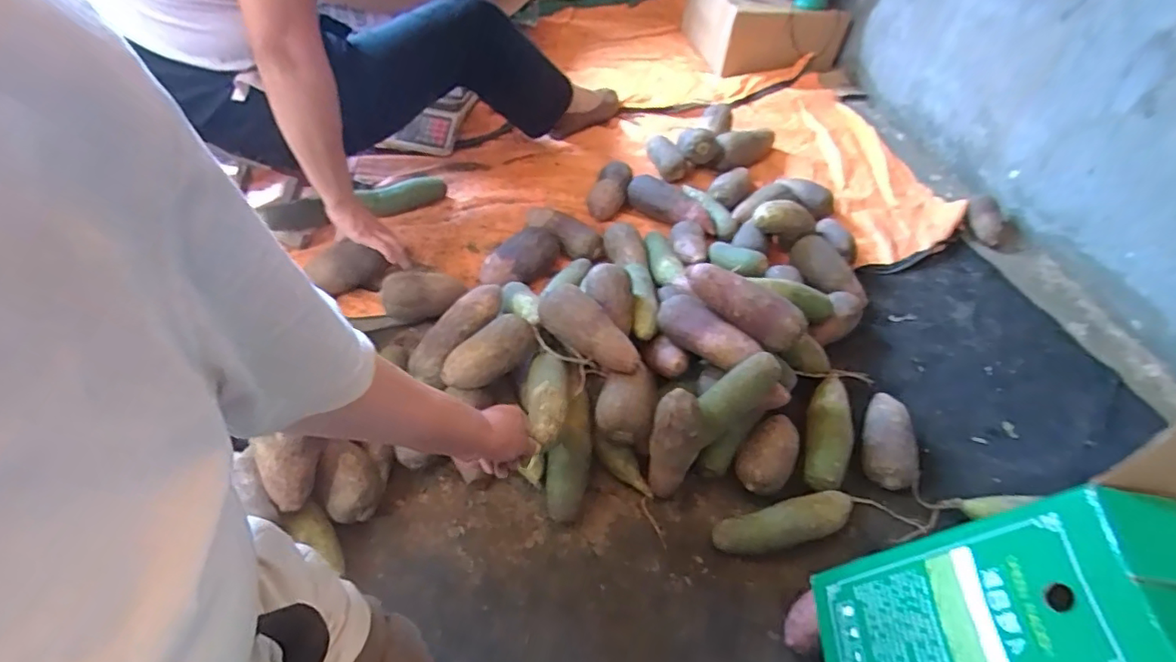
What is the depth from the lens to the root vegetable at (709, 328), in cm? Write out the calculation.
Edges: (660, 303), (741, 361)
True span across the line of sight ~ 14.3 cm
Span in the image = sqrt((741 - 660)**2 + (361 - 303)**2) = 100 px
Focal length ~ 580 px
Depth = focal length * true span / span in the image = 580 * 14.3 / 100 = 82.9 cm
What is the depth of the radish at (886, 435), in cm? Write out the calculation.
Edges: (888, 393), (888, 490)
True span across the line of sight ~ 14.3 cm
Span in the image = 490 - 393 = 97 px
Depth = focal length * true span / span in the image = 580 * 14.3 / 97 = 85.5 cm
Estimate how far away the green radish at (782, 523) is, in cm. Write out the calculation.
Edges: (713, 545), (854, 504)
True span across the line of sight ~ 19.5 cm
Span in the image = sqrt((854 - 713)**2 + (545 - 504)**2) = 147 px
Depth = focal length * true span / span in the image = 580 * 19.5 / 147 = 76.9 cm
